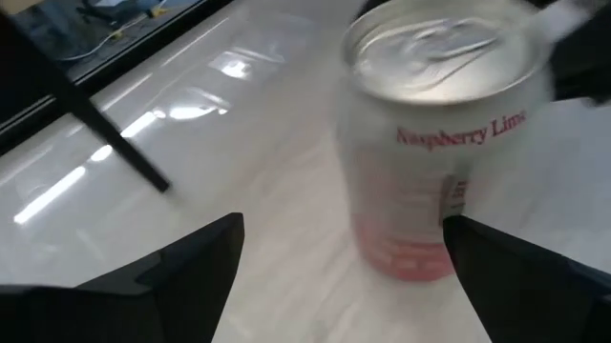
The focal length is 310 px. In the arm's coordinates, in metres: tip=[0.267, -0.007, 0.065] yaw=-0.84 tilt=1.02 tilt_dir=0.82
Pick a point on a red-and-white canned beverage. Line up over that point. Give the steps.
Red-and-white canned beverage: at (442, 108)
Spot straight below the gripper: (349, 298)
Gap right in the image ≈ 0.035 m
Gap up in the image ≈ 0.018 m
Image right, in the arm's axes = (cos(yaw), sin(yaw)) = (cos(-0.84), sin(-0.84)) = (0.667, -0.745)
Image up, in the arm's axes = (-sin(yaw), cos(yaw)) = (0.745, 0.667)
Move = gap right · image right + gap up · image up = 0.035 · (0.667, -0.745) + 0.018 · (0.745, 0.667) = (0.037, -0.014) m
Target = tip + move = (0.267, -0.007) + (0.037, -0.014) = (0.304, -0.021) m
Distance to move = √(0.037² + (-0.014)²) = 0.040 m
Lined up before moving (within 0.02 m)? 0.040 ≥ 0.02, so no
